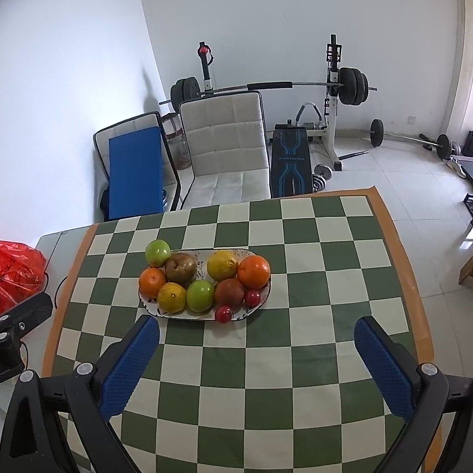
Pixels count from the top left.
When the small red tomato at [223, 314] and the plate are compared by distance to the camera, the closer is the small red tomato.
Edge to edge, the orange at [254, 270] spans six centimetres.
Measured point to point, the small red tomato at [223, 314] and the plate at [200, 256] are sixteen centimetres apart.
